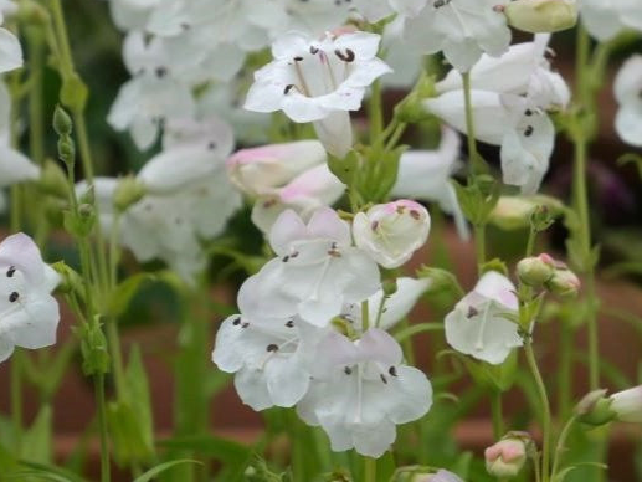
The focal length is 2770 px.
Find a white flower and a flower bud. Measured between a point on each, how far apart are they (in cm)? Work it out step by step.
White flower: pixel (318, 82), depth: about 52.3 cm
Flower bud: pixel (272, 164), depth: about 58.8 cm
Difference in the image plane: about 1.9 cm
Depth difference = 58.8 - 52.3 = 6.5 cm
Straight-line distance = sqrt(difference in the image plane^2 + depth difference^2) = sqrt(1.9^2 + 6.5^2) = 6.8 cm
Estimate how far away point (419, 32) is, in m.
0.542
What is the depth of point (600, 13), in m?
0.650
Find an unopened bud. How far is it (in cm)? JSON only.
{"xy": [543, 13], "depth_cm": 54.3}
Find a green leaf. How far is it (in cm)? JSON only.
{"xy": [162, 468], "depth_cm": 52.3}
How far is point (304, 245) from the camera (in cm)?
50.9
